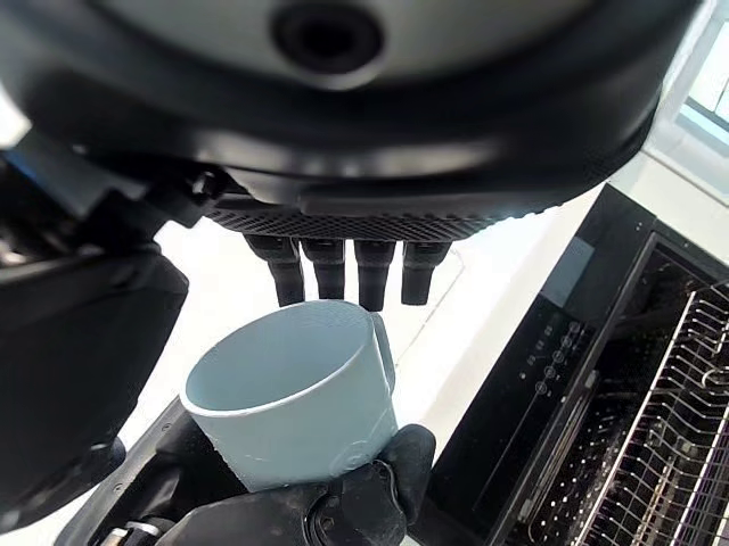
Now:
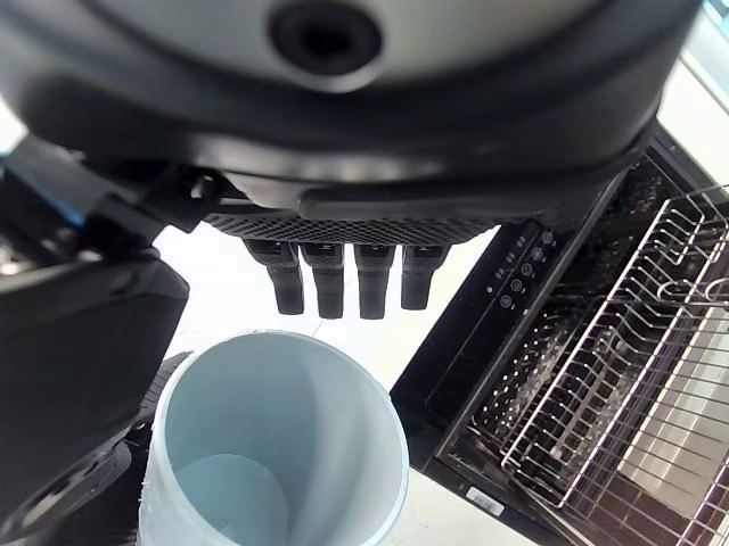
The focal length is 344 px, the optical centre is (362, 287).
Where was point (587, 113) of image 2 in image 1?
on the gripper
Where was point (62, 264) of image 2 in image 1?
on the gripper
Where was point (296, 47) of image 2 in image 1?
on the gripper
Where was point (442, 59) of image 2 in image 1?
on the gripper
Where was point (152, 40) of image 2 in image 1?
on the gripper
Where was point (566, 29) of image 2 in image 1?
on the gripper
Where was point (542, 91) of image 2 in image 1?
on the gripper
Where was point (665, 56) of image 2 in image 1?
on the gripper
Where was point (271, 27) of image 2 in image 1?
on the gripper
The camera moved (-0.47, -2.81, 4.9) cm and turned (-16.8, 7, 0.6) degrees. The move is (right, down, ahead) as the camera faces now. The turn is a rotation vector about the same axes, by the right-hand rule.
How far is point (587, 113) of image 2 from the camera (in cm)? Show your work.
Same point in image 1: it moves with the camera, so can't triangulate
Estimated depth ~ 4.8 cm
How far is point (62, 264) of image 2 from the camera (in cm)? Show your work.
Same point in image 1: it moves with the camera, so can't triangulate
Estimated depth ~ 5.8 cm
